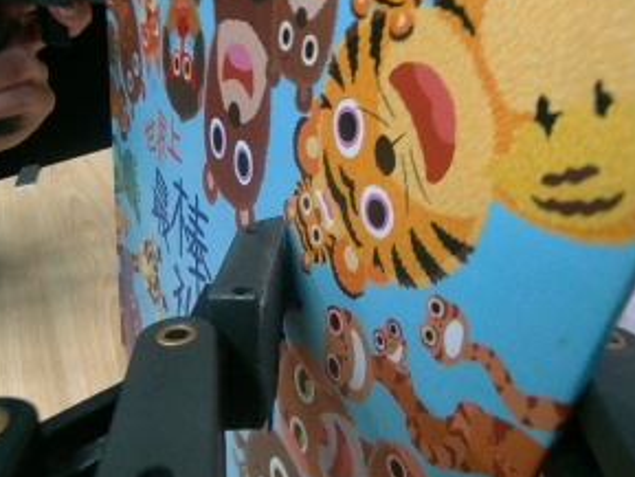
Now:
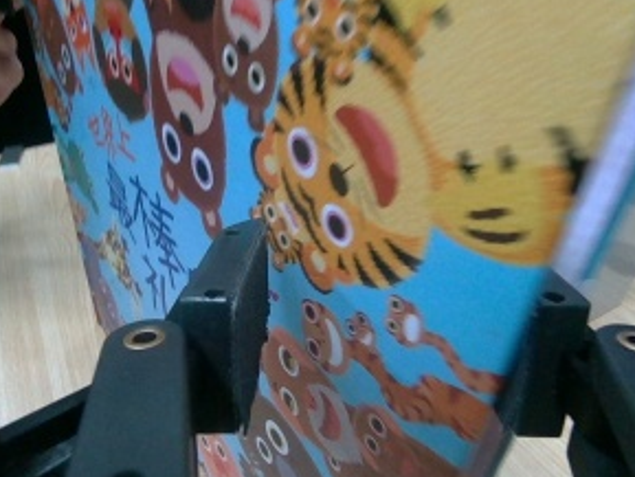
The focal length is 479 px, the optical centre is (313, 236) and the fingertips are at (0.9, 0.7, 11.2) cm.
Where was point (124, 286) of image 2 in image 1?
[152, 301]
